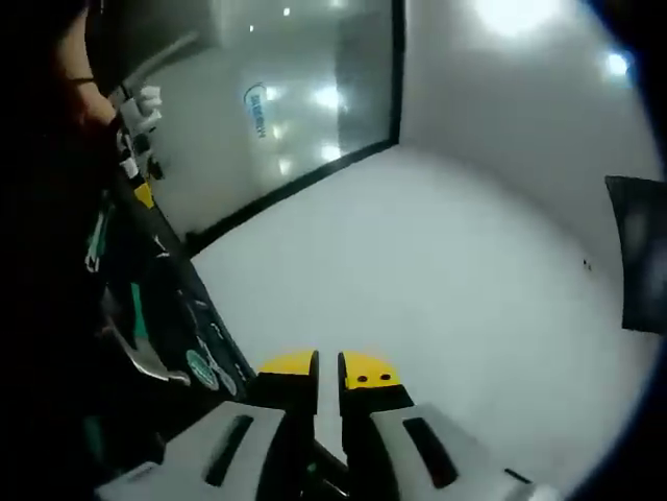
Estimate how far the surface at (x=310, y=242) lies from the surface at (x=299, y=105) in the physical scene. Roughly is fine. Tell me briefly.
Answer:
64 centimetres or so.
Find the depth of the surface at (x=310, y=242). Roughly is fine. Answer in a sentence.
Answer:
The surface at (x=310, y=242) sits about 88 centimetres away.
What's the camera's distance to the surface at (x=465, y=189)? Roughly is fine. Tell me briefly.
Answer:
Close to 109 centimetres.
What's the depth to the surface at (x=299, y=105)? Roughly is fine. Tell me briefly.
Answer:
Somewhere near 86 centimetres.
Is the surface at (x=392, y=357) more than 90 centimetres from where the picture was taken? (yes/no)
Answer:
no
Need the farther of the surface at (x=446, y=382) and the surface at (x=500, y=297) from the camera. Answer in a sentence.
Answer:
The farther one is the surface at (x=500, y=297).
From this vantage point, how far off is the surface at (x=315, y=65)? Roughly is fine. Tell me briefly.
Answer:
Close to 75 centimetres.
